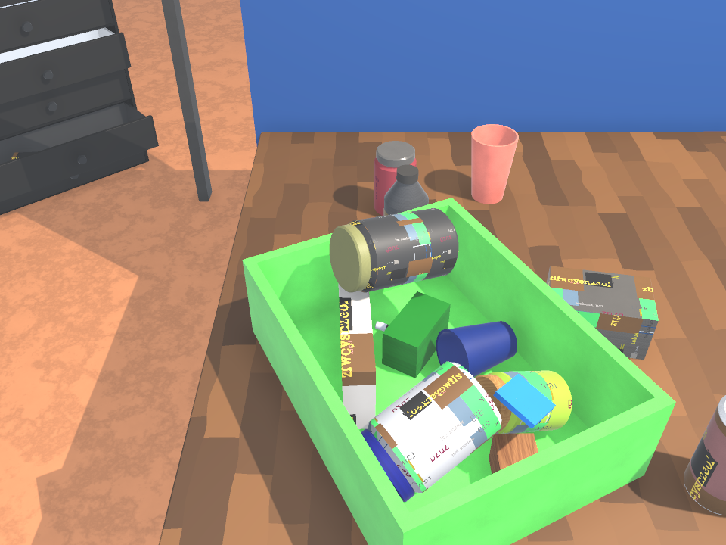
Prompt: depth from camera for the tile located at (524,400)
[A] 0.69 meters
[B] 0.44 meters
[C] 0.28 meters
[D] 1.07 meters
Response: A

Prompt: depth from camera for the box located at (357,356)
[A] 0.73 meters
[B] 0.37 meters
Response: A

Prompt: depth from camera for the jar located at (393,250)
[A] 0.09 meters
[B] 0.38 meters
[C] 0.77 meters
[D] 0.19 meters
Response: C

Prompt: depth from camera for the block located at (414,334)
[A] 0.44 meters
[B] 0.82 meters
Response: B

Prompt: depth from camera for the spot at (186,161)
[A] 2.43 meters
[B] 1.14 meters
[C] 0.54 meters
[D] 5.15 meters
Response: A

Prompt: depth from camera for the spot at (264,282)
[A] 1.42 meters
[B] 0.80 meters
[C] 2.52 meters
Response: B

Prompt: Am I right that the spot at (404,418) is closer to the camera than the spot at (407,322), or not?
[A] No
[B] Yes
Response: B

